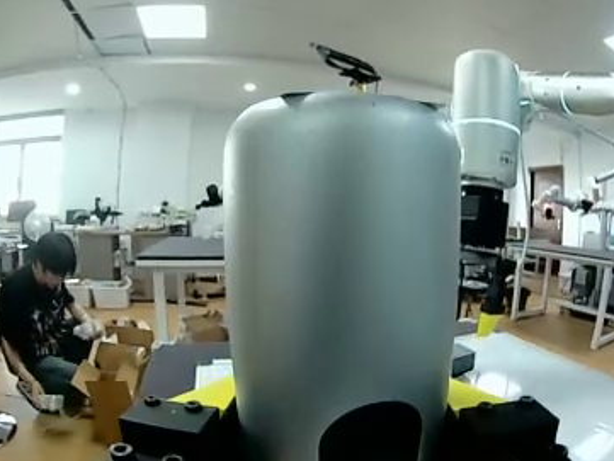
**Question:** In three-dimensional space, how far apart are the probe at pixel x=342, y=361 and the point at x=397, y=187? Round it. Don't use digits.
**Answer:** four centimetres

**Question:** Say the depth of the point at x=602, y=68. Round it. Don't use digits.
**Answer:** two hundred fifty centimetres

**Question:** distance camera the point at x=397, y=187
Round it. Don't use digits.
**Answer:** seven centimetres

